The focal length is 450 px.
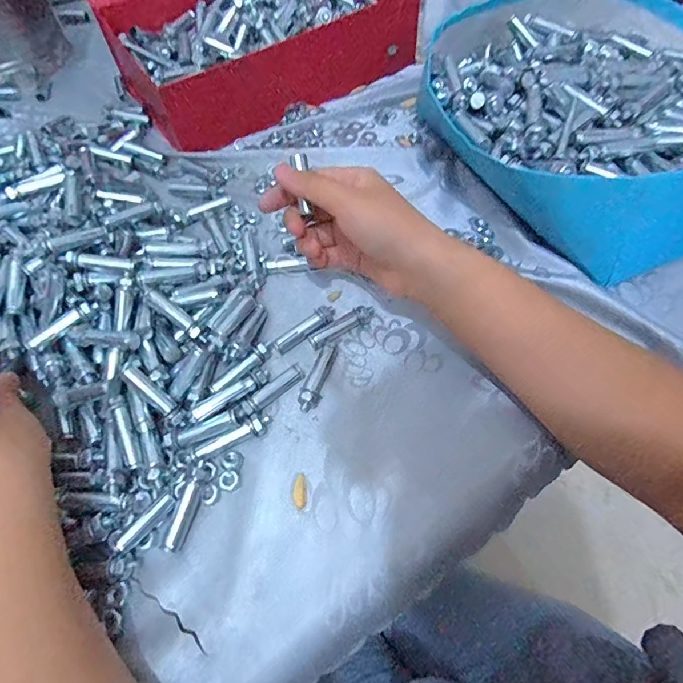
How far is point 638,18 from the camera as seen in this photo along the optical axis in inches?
17.04

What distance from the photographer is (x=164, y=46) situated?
0.454 metres

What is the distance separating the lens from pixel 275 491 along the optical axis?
294 mm

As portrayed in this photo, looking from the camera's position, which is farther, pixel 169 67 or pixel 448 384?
pixel 169 67

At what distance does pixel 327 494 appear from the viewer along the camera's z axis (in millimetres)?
291

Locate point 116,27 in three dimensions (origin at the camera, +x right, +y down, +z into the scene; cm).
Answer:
(-24.4, -34.0, 48.6)

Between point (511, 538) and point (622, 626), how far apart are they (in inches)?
9.05

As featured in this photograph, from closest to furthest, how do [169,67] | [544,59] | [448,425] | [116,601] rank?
[116,601] → [448,425] → [544,59] → [169,67]

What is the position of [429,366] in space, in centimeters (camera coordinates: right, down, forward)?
(6.6, 1.9, 33.5)

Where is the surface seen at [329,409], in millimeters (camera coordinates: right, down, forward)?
(-9, 49, 320)

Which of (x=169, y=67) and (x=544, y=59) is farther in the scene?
(x=169, y=67)

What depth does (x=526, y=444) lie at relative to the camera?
305mm

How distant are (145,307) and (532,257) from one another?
0.309 m

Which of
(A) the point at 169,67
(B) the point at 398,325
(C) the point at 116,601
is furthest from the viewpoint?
(A) the point at 169,67

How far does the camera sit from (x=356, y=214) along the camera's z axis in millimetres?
273

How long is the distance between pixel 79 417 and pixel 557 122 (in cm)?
41.7

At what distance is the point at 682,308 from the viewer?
1.170ft

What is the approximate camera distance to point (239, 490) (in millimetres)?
295

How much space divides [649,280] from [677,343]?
0.067 meters

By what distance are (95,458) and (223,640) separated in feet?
0.457

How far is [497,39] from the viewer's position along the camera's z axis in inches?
17.76

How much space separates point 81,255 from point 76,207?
63 millimetres
